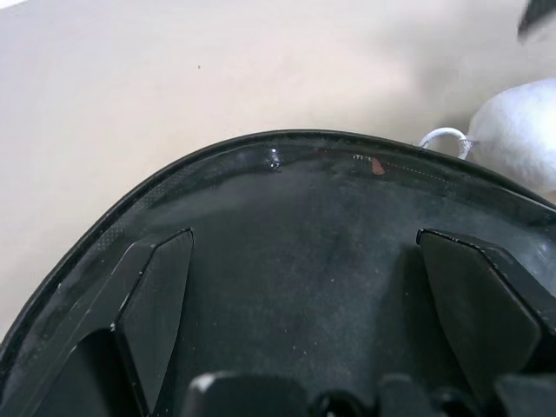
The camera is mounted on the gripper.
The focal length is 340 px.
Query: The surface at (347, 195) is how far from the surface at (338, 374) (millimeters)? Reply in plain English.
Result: I'd say 58 millimeters.
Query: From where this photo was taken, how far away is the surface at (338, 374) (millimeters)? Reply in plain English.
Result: 86 millimeters from the camera.
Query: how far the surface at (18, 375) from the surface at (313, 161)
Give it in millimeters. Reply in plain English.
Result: It comes to 106 millimeters.
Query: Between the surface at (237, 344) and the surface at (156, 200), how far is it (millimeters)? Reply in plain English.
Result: About 57 millimeters, straight-line.
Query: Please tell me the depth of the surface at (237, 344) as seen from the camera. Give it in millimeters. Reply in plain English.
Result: 91 millimeters.
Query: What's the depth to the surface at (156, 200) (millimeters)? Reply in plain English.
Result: Close to 118 millimeters.
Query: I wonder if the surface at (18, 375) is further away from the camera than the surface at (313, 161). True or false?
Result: false
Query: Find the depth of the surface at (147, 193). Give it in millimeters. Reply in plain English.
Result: The depth is 119 millimeters.
